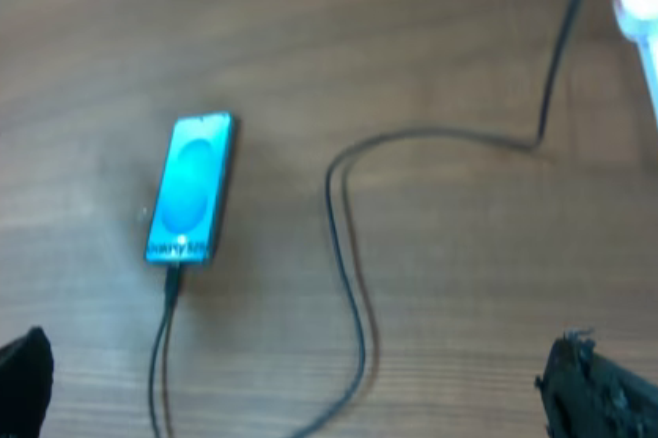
- Can u tell how long the phone is
Roughly is fine. Reply in plain English.
- Probably 15 cm.
- For this image, determine the depth of the phone. Roughly is fine. Reply in plain English.
- That's 46 cm.
